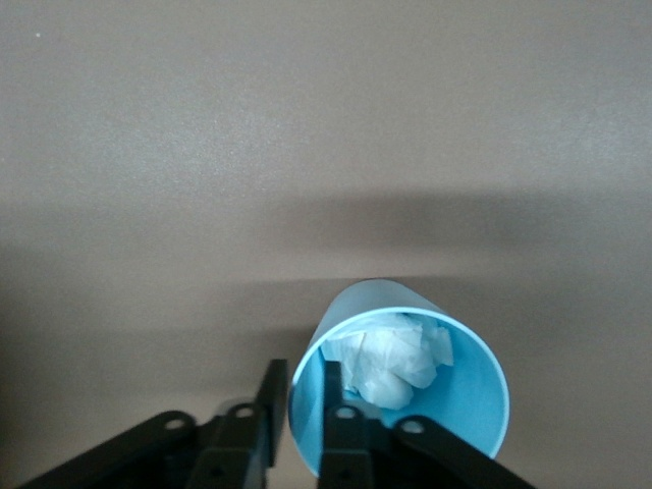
[request] Please tell me the depth of the surface at (45, 440) as seen from the camera.
[reply] 23.2 cm.
[request] What is the depth value of the surface at (87, 323)?
[reply] 21.9 cm.
[request] Distance of the surface at (87, 323) relative to the surface at (406, 344)?
[reply] 17.6 cm.
[request] Which of these is closer to the viewer: the surface at (568, 394) or the surface at (338, 460)?
[reply] The surface at (338, 460).
